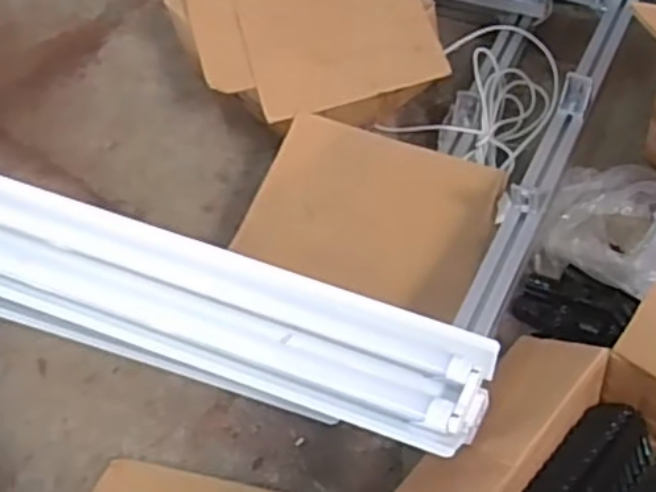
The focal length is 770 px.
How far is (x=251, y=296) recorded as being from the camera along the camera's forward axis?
845mm

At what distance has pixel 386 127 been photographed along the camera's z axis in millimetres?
1220

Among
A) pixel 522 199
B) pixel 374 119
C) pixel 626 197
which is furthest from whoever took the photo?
pixel 374 119

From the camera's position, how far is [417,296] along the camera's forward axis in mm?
971

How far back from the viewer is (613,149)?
44.74 inches

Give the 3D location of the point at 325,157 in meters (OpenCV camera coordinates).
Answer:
(0.005, -0.115, 1.042)

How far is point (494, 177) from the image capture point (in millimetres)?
993

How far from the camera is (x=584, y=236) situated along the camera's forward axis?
36.66 inches

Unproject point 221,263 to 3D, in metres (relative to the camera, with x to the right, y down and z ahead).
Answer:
(-0.104, 0.018, 0.887)

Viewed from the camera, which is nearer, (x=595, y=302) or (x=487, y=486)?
(x=487, y=486)

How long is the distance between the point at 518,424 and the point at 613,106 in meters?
0.616

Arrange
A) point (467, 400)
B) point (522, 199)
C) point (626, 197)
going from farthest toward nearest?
point (626, 197) → point (522, 199) → point (467, 400)

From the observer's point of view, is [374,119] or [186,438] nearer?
[186,438]

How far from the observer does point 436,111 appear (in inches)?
49.00

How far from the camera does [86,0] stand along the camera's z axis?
1.538 metres

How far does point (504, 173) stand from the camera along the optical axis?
39.14 inches

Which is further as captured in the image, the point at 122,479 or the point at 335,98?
the point at 335,98

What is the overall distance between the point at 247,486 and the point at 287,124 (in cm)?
48.4

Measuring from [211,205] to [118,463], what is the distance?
0.379 metres

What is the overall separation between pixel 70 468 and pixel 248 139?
53.1 centimetres

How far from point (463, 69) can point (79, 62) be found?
2.077ft

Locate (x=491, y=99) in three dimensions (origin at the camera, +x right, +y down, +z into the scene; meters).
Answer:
(0.249, -0.223, 1.147)

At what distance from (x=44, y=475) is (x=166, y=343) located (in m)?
0.243
